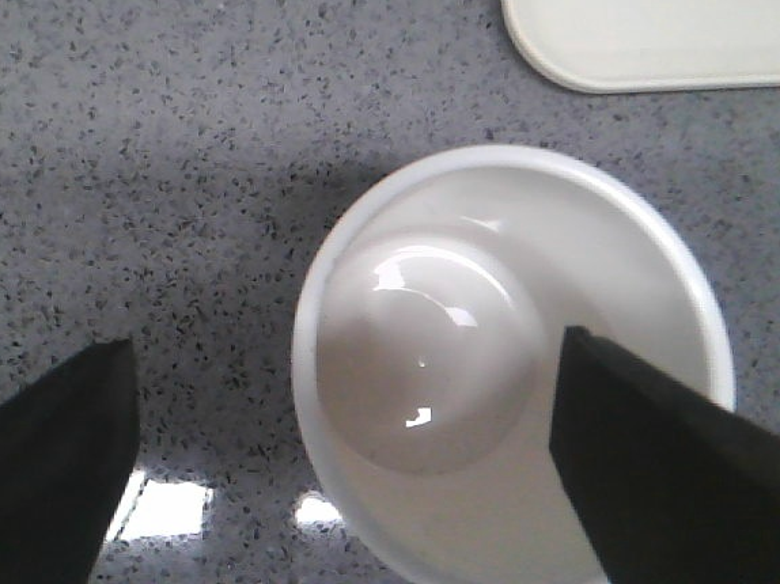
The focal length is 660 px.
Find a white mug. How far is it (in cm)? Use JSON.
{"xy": [511, 352], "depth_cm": 22.5}
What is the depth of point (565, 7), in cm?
25.3
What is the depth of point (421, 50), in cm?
24.3
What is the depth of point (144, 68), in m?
0.228
